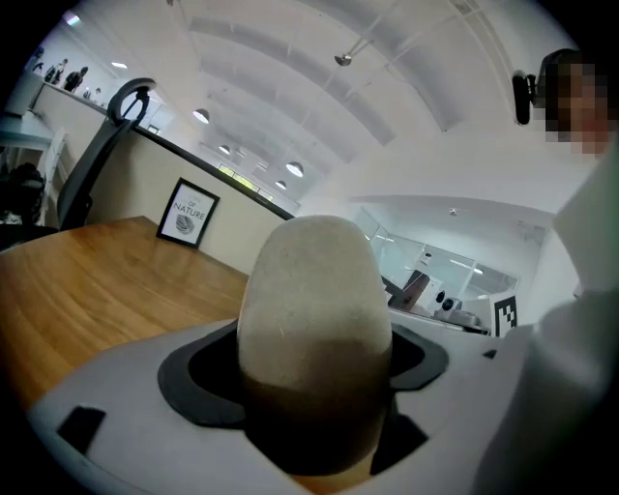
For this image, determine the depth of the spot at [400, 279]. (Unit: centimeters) ~310.6cm
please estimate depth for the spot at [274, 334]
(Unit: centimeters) ~6.4cm
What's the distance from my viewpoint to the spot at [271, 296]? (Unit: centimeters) ~7.2cm
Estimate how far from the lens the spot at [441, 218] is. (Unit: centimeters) ~251.9cm
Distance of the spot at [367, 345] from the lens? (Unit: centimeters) ~5.9cm
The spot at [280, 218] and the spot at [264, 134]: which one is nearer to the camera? the spot at [280, 218]
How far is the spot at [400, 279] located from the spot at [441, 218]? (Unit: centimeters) ~167.3cm
